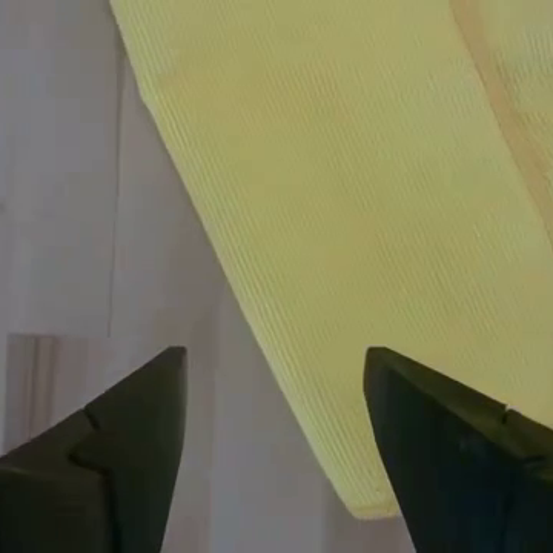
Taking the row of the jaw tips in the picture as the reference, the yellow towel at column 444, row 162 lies above it.
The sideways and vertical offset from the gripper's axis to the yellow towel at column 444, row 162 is 0.068 meters to the right and 0.032 meters up.
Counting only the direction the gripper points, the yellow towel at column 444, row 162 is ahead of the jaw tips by 0.089 meters.
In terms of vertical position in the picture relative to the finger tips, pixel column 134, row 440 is further down.
